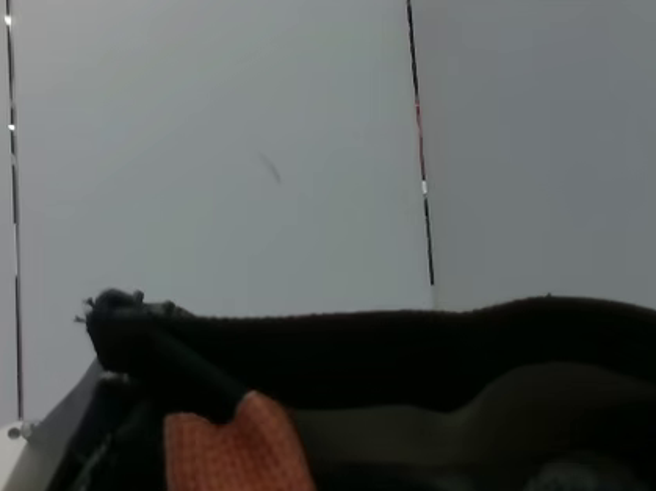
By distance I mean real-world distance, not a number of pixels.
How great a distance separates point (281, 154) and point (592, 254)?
0.29m

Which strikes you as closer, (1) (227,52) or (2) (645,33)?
(2) (645,33)

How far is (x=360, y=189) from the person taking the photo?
897 mm

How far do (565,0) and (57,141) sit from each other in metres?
0.43

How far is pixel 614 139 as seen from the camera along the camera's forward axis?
2.358ft

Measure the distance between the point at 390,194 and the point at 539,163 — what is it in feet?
0.54

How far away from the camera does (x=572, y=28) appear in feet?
2.46

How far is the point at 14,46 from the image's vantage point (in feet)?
2.58

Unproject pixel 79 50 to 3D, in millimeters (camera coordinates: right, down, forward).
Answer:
(-213, -167, 803)

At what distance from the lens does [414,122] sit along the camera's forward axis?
91.8cm

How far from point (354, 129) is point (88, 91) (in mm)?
249

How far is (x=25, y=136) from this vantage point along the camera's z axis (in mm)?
785

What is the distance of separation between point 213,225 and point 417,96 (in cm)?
24.3

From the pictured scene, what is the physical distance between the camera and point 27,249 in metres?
0.78

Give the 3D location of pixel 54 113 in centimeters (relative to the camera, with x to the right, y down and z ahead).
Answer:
(-23.1, -11.2, 79.4)

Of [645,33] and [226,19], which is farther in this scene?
[226,19]

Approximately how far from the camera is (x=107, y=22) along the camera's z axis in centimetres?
81.3

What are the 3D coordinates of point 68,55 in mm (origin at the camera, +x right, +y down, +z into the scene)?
(-221, -162, 800)

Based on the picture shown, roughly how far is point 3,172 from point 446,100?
406mm

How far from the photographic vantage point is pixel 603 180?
731 mm
